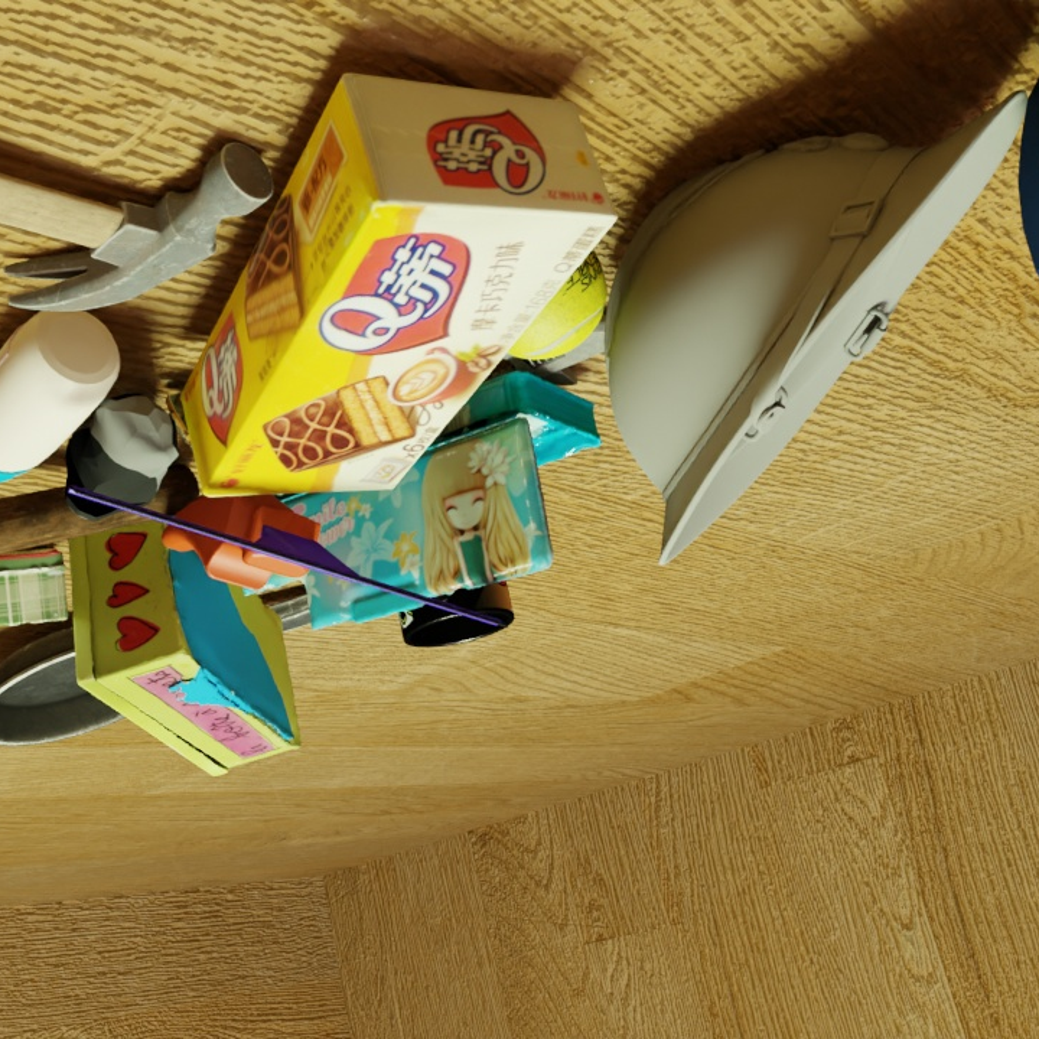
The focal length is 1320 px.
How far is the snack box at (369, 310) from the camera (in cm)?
59.4
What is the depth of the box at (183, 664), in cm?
94.0
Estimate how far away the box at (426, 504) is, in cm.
81.3
